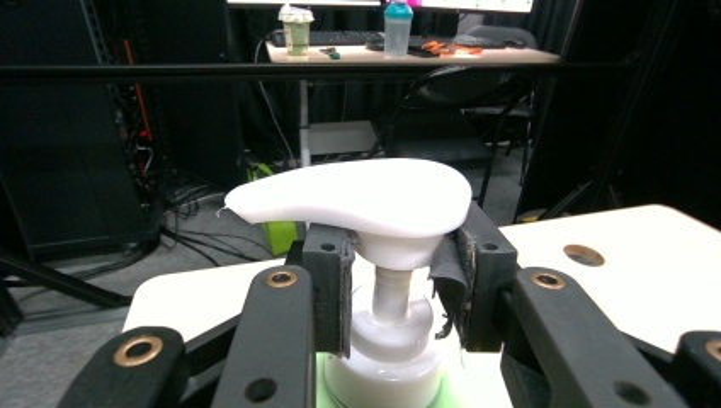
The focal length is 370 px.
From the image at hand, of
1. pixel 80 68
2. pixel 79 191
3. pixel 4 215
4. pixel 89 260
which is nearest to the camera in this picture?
pixel 80 68

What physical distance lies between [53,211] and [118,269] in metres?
0.286

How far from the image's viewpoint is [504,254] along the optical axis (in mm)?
80

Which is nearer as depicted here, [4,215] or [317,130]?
[4,215]

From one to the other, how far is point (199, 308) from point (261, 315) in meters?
0.370

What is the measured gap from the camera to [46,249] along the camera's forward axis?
1.299 m

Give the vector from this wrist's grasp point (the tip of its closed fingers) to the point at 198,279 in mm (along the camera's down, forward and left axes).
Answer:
(79, 310, 196)

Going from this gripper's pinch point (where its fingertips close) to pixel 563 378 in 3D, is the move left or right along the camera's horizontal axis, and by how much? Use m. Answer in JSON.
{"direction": "right", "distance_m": 0.019}

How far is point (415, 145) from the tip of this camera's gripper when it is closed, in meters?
1.292

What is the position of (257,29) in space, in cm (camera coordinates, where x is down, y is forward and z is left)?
(-74.0, 155.8, 43.6)

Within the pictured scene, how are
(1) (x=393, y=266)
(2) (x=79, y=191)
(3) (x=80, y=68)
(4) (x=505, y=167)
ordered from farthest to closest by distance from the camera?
1. (4) (x=505, y=167)
2. (2) (x=79, y=191)
3. (3) (x=80, y=68)
4. (1) (x=393, y=266)

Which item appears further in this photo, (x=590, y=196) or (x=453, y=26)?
(x=453, y=26)

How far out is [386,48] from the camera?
118.2 centimetres

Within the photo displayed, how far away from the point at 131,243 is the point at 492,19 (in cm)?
215.0

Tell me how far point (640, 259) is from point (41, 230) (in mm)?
1673

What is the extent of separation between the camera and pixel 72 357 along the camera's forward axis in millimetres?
1050

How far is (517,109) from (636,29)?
2.233 feet

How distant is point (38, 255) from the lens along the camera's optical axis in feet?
4.279

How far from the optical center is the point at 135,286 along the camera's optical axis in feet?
4.236

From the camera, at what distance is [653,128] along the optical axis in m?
1.250

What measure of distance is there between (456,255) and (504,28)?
7.485 ft

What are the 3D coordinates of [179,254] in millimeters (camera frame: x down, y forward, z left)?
(198, 1456, 717)

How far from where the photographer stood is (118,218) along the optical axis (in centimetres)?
135.1

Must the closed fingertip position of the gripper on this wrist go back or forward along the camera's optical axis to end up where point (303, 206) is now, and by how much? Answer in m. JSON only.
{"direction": "back", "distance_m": 0.019}

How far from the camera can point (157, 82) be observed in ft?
2.855

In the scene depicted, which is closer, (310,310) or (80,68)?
(310,310)

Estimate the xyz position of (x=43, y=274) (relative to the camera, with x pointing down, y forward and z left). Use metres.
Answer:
(0.205, 1.069, 0.926)
